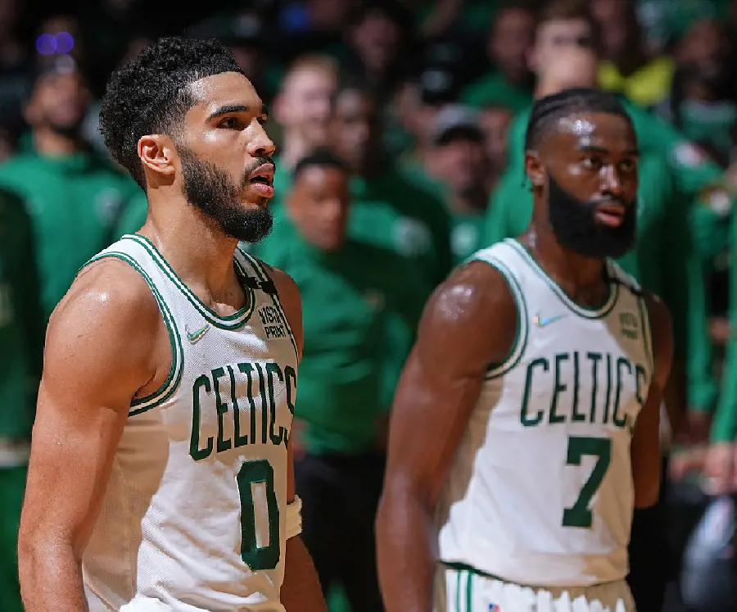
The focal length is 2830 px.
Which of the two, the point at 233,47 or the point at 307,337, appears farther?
the point at 233,47

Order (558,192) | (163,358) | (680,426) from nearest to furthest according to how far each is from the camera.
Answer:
(163,358)
(558,192)
(680,426)

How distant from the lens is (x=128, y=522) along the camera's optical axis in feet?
19.4

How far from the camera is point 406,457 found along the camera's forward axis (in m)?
8.10

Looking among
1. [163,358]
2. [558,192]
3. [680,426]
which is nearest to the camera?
[163,358]

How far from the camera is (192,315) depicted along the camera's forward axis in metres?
6.02

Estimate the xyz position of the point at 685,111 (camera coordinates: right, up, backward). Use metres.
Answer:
(1.78, 1.10, -15.92)

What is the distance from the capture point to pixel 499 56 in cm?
1752

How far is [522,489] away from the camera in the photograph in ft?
26.4

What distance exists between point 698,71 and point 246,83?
10.2 meters

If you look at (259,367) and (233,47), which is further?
(233,47)

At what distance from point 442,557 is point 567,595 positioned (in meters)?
0.42

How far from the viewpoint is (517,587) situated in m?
8.06

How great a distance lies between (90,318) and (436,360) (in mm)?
2439

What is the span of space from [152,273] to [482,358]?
2122mm

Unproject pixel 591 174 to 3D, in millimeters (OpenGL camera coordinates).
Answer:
(665, 393, -8422)

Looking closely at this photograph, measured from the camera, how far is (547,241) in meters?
8.52

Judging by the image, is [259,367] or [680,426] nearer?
[259,367]

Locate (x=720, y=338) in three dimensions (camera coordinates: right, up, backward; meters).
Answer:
(1.74, -0.16, -13.99)

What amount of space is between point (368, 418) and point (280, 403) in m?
6.00

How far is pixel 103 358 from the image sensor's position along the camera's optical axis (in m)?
5.64

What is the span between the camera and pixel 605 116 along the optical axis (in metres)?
8.51

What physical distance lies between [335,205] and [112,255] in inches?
242
